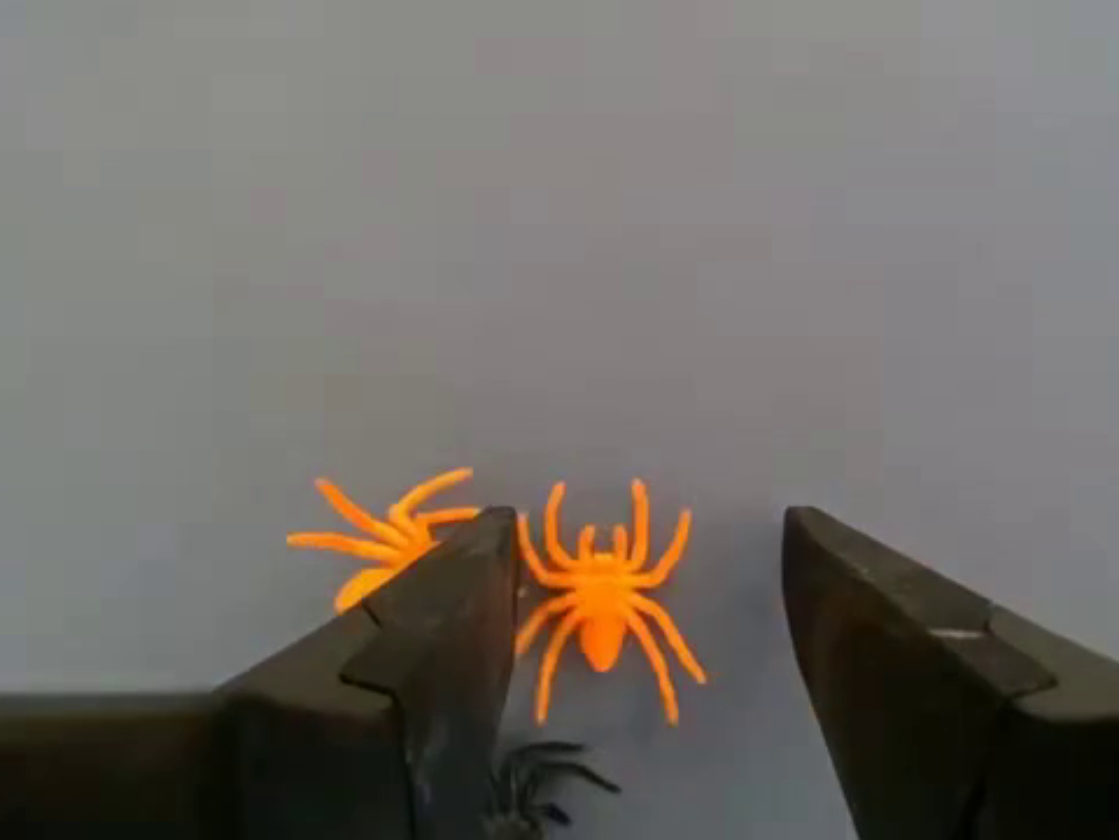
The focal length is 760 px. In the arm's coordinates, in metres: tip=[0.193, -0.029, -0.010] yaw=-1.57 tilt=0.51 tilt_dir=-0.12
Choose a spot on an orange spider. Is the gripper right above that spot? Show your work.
Orange spider: at (597, 603)
Spot straight below the gripper: (649, 548)
Error right in the picture ~ -0.008 m
Error up in the picture ~ -0.008 m
Picture right, in the arm's axes = (cos(yaw), sin(yaw)) = (cos(-1.57), sin(-1.57)) = (0.001, -1.000)
Picture up, in the arm's axes = (-sin(yaw), cos(yaw)) = (1.000, 0.001)
Move = error right * picture right + error up * picture up = -0.008 * (0.001, -1.000) + (-0.008) * (1.000, 0.001) = (-0.008, 0.008) m
New position = tip + move = (0.193, -0.029) + (-0.008, 0.008) = (0.185, -0.021) m
Length of the move = sqrt((-0.008)**2 + 0.008**2) = 0.011 m
Lined up (within 0.02 m)? 0.011 < 0.02, so yes
